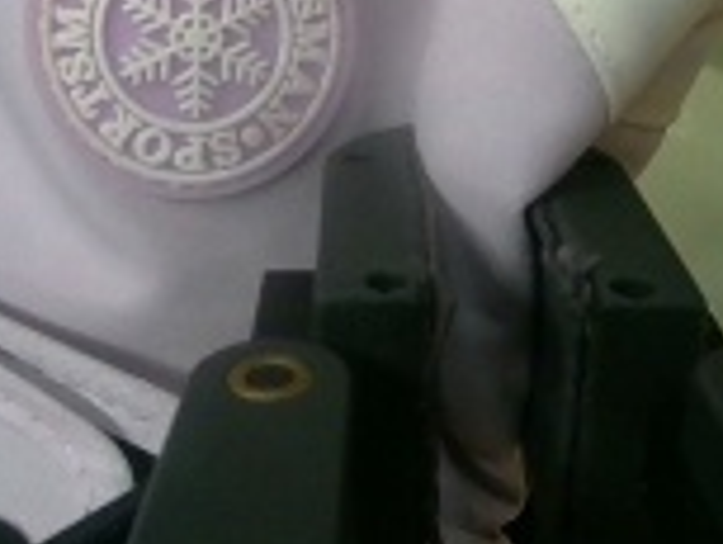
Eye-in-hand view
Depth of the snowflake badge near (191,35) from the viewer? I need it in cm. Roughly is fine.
~9 cm
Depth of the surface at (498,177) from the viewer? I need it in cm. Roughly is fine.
~10 cm
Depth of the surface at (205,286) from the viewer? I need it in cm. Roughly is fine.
~11 cm
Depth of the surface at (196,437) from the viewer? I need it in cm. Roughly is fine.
~7 cm
